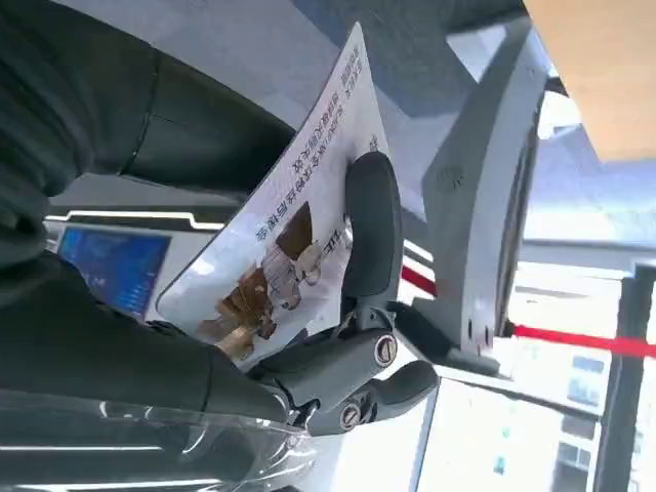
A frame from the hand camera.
Could you estimate how far point (440, 48) is from the camera?

5.1 ft

Find the depth of point (564, 211).

8.3 ft

Which is farther from the spot the photo was taken from, point (300, 37) or point (451, 355)?

point (300, 37)

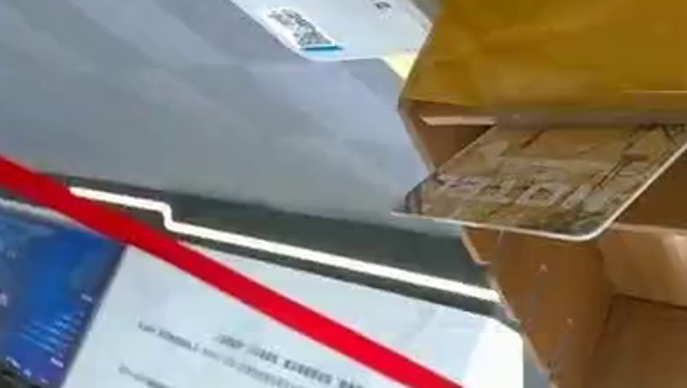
Could you estimate how far the card at pixel (550, 177) is from the camera?

0.5 ft

Find the depth of point (654, 209).

0.6 ft

Which is farther from the spot the photo was taken from, point (267, 93) or point (262, 387)?

point (262, 387)

